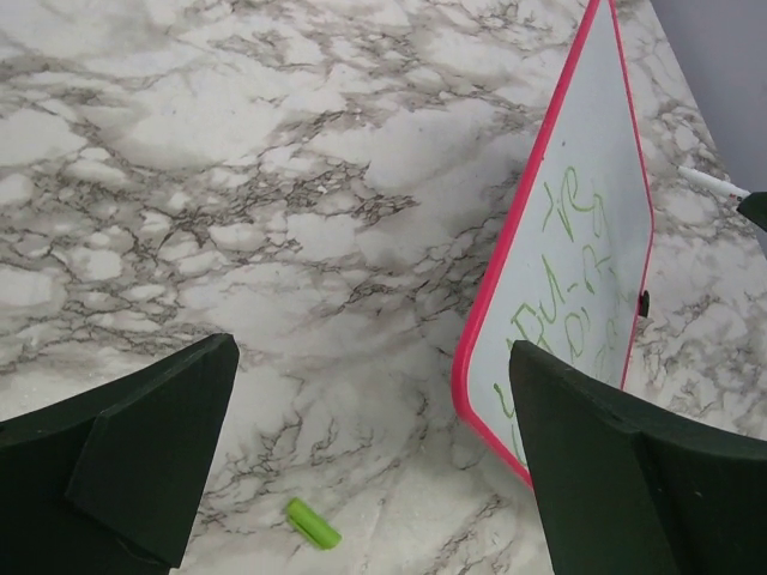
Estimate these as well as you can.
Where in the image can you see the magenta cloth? not in frame
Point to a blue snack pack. not visible
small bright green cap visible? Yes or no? yes
